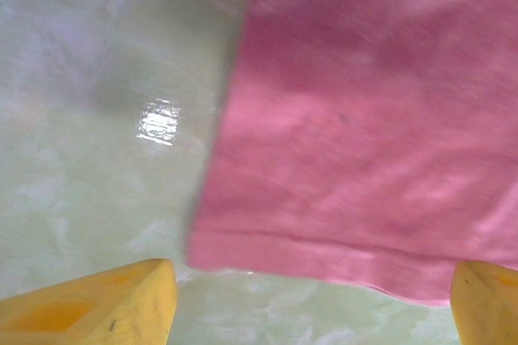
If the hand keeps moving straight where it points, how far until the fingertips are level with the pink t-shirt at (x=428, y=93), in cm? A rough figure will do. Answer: 5 centimeters more.
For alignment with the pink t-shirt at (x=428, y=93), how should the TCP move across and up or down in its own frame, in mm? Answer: Shift 38 millimeters to the right and 20 millimeters up.
